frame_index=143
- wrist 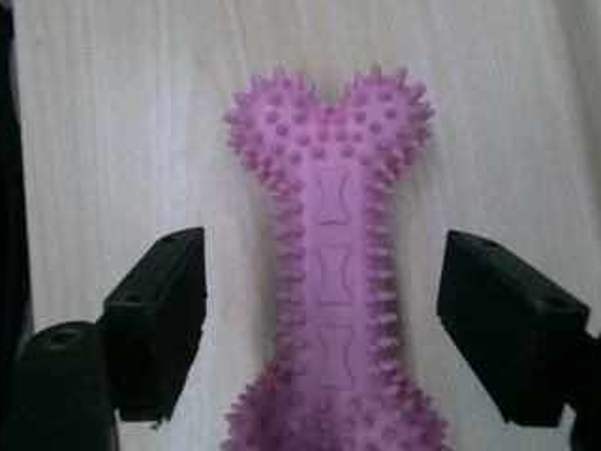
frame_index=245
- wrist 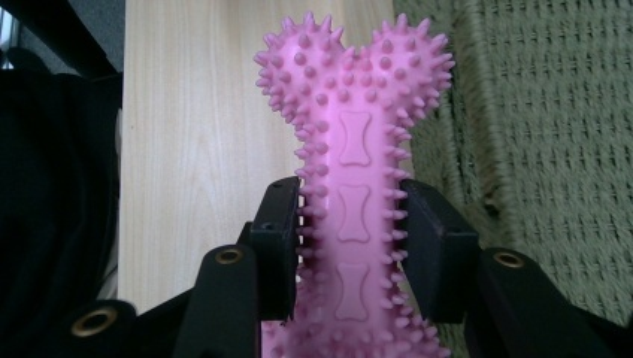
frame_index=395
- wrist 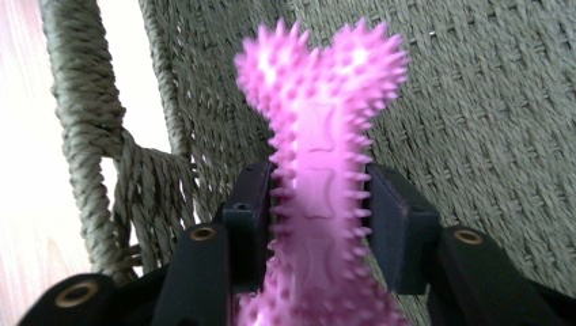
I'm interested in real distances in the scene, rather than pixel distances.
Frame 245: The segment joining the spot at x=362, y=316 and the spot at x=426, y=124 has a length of 20 cm.
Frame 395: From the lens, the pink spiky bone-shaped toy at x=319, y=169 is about 8 cm away.
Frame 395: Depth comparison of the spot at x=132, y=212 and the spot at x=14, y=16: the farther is the spot at x=14, y=16.
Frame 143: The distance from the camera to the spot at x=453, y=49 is 14 cm.
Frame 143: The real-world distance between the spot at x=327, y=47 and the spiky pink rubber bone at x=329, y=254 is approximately 8 cm.
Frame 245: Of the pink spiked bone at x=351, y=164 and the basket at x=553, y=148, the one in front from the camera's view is the pink spiked bone.
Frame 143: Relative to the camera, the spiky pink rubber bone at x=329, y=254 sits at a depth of 11 cm.
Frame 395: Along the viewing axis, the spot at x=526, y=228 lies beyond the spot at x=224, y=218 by 8 cm.
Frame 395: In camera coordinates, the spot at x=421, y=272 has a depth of 7 cm.
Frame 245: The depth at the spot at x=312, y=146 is 8 cm.
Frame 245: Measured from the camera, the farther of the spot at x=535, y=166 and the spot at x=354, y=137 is the spot at x=535, y=166.
